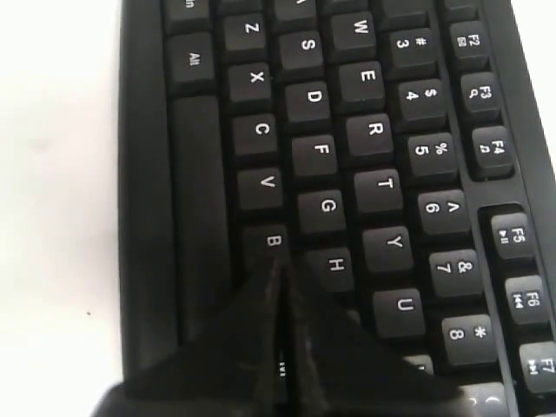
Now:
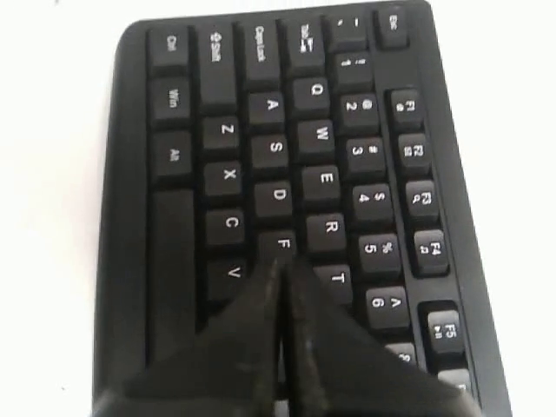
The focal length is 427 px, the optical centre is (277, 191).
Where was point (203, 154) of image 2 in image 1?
[227, 56]
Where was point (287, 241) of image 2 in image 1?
[325, 148]
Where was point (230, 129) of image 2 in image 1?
[255, 28]
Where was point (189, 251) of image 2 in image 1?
[217, 162]
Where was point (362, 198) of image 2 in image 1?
[410, 96]
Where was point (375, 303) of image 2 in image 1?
[429, 210]
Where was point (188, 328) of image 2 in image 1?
[220, 244]
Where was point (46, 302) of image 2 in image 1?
[66, 228]
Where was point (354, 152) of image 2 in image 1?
[399, 45]
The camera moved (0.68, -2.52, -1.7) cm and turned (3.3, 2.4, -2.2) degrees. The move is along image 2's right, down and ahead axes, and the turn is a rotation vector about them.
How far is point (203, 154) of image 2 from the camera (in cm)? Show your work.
Same point in image 1: (227, 56)
Lens distortion: small
Corrected for the turn = (227, 56) rotated by (-3.3, -2.4, 2.2) degrees = (214, 80)
Disparity in y = 80 − 154 = -74 px
Pixels from centre = 80 − 191 = -111 px
Depth = (focal length × move down − pixels from centre × move ahead) ÷ disparity = (427 × (-2.52) − (-111) × (-1.7)) ÷ (-74) = (-1076.04 − 188.7) ÷ (-74) = -1264.74 ÷ (-74) = 17.1 cm
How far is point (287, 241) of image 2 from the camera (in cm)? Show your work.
Same point in image 1: (325, 148)
Lens distortion: small
Corrected for the turn = (325, 148) rotated by (-3.3, -2.4, 2.2) degrees = (308, 174)
Disparity in y = 174 − 241 = -67 px
Pixels from centre = 174 − 191 = -17 px
Depth = (focal length × move down − pixels from centre × move ahead) ÷ disparity = (427 × (-2.52) − (-17) × (-1.7)) ÷ (-67) = (-1076.04 − 28.9) ÷ (-67) = -1104.94 ÷ (-67) = 16.5 cm
